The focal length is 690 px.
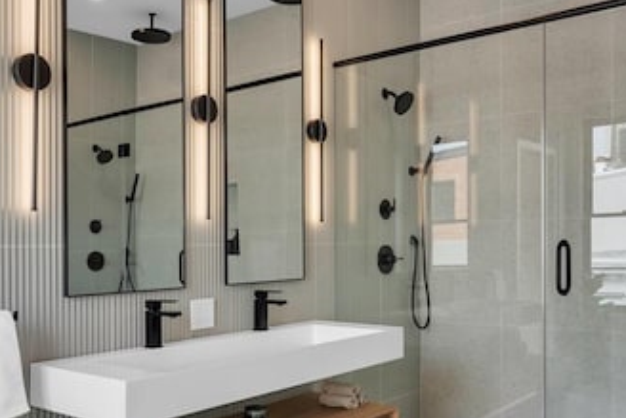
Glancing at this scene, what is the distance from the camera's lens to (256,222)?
2870mm

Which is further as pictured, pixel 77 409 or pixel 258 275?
pixel 258 275

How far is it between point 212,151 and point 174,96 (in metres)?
0.26

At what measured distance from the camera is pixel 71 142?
2.18 m

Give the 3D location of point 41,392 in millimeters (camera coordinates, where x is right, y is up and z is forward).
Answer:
(-789, -532, 1967)

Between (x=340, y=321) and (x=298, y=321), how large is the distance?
0.92 feet

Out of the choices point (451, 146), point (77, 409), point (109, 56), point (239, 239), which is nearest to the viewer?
point (77, 409)

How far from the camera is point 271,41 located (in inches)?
118

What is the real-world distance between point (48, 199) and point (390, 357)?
57.4 inches

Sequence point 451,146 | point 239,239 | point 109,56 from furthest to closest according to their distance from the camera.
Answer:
point 451,146
point 239,239
point 109,56

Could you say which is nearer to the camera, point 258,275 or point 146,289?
point 146,289

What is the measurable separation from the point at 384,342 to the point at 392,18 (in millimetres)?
1887

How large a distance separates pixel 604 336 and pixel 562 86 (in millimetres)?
1082

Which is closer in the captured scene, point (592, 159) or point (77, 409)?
point (77, 409)

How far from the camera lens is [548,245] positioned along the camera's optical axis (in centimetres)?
305

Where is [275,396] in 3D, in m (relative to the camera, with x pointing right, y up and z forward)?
(-0.16, -0.81, 2.94)

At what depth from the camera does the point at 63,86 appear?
7.09ft

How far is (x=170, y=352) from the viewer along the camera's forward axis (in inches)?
92.6

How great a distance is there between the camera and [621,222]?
9.44 ft

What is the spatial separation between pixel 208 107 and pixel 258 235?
1.87ft

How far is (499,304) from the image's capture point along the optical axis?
10.7 feet

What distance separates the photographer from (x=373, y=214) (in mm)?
3405

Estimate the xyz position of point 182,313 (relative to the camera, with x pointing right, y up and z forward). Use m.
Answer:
(-0.47, -0.38, 2.48)
